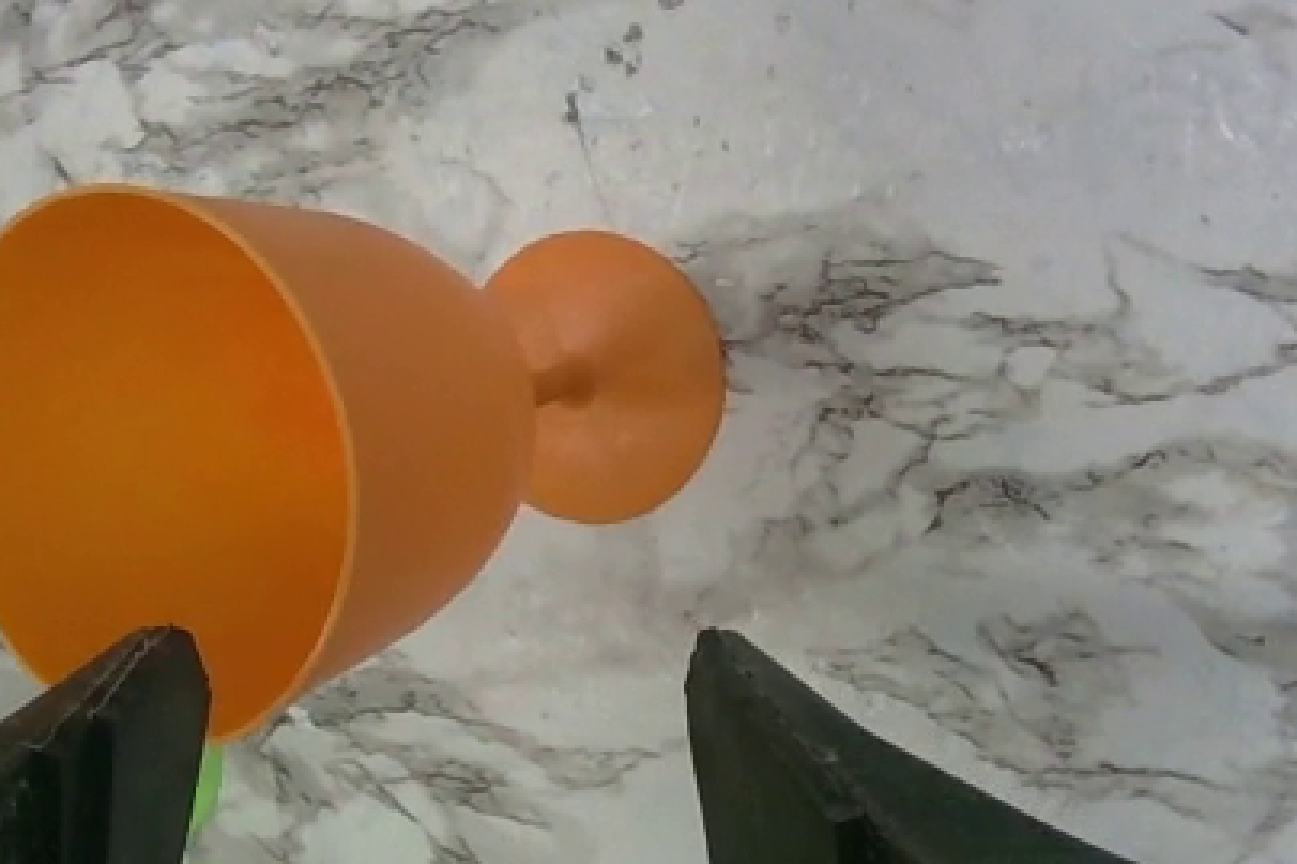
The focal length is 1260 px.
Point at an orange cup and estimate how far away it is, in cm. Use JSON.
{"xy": [239, 422], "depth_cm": 23.6}
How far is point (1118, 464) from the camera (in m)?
0.27
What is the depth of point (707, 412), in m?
0.31
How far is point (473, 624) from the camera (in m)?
0.35
